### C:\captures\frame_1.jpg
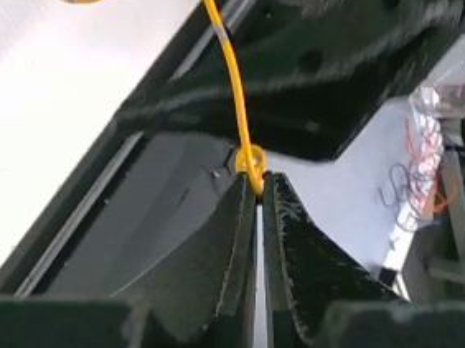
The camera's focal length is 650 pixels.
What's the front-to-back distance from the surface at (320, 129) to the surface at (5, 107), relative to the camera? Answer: 14.1 cm
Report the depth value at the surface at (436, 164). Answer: 105.2 cm
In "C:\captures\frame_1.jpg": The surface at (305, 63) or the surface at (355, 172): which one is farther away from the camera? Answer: The surface at (355, 172)
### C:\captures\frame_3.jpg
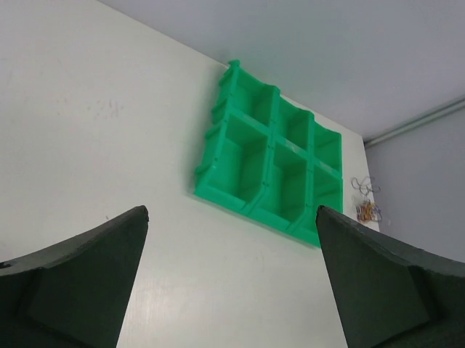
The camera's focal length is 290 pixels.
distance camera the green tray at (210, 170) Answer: 50.4 cm
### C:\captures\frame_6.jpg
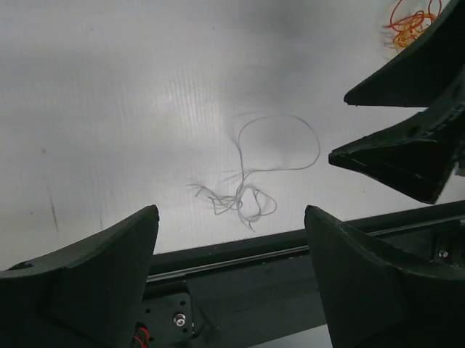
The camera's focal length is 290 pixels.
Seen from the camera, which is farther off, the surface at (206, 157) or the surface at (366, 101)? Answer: The surface at (206, 157)
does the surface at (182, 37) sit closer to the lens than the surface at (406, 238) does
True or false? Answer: True
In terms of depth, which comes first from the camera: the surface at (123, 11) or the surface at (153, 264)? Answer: The surface at (123, 11)
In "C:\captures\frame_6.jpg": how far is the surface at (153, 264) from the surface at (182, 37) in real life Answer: 24.3 cm
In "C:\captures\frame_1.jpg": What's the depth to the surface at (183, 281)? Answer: 8.6 cm
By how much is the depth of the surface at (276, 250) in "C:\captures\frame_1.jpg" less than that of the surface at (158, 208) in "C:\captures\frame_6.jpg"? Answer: 21.1 cm
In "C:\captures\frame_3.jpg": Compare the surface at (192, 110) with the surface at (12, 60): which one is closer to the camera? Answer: The surface at (12, 60)
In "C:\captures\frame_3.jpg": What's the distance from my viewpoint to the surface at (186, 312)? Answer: 47.1 cm
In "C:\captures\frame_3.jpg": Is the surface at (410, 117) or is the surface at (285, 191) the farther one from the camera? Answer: The surface at (410, 117)
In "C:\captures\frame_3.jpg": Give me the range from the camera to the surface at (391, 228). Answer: 91.7 cm
